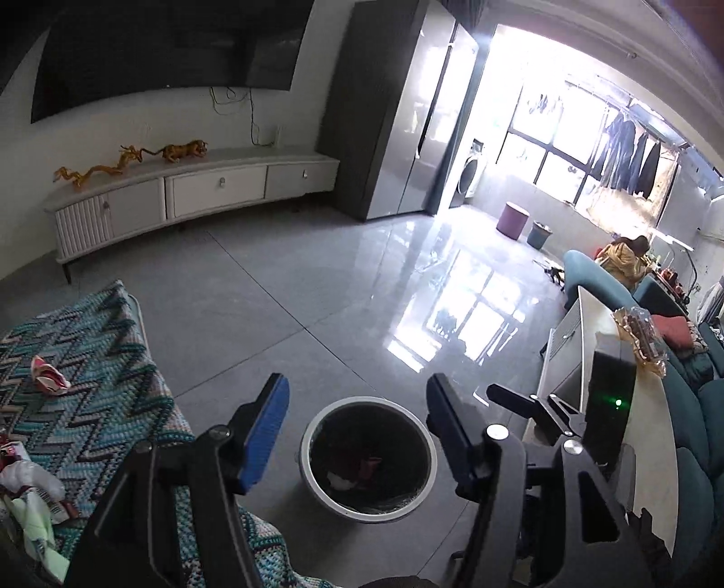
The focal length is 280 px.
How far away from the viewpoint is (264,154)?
139.5 cm

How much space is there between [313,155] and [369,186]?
17.17 inches

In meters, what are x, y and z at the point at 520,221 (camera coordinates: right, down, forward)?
(1.837, -0.943, 2.666)

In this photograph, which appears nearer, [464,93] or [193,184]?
[193,184]

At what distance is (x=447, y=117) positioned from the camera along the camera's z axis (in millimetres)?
1778

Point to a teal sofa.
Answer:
(697,425)

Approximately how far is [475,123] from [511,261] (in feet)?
4.524

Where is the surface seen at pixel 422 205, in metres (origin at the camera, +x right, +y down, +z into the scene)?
(0.583, -0.897, 2.363)

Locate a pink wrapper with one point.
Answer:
[47,376]

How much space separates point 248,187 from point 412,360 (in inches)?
48.98

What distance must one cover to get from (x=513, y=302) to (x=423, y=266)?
0.655 metres

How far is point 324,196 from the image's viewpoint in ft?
6.569

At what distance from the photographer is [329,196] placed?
1969 millimetres

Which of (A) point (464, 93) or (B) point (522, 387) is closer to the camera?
(B) point (522, 387)

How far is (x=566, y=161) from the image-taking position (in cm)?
249.7

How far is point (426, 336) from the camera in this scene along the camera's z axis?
1.139 metres

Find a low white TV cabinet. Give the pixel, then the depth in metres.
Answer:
(194, 195), 1.150 metres

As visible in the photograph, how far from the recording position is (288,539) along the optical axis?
45.1cm

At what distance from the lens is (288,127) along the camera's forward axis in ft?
5.221

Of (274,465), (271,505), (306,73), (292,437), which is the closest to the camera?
(271,505)

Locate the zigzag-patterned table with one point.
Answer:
(90, 407)

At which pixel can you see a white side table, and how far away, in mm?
[588, 362], 568 mm

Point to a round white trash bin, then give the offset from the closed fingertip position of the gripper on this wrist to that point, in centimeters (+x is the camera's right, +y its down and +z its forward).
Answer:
(311, 480), offset (-7.3, 24.3, 24.2)
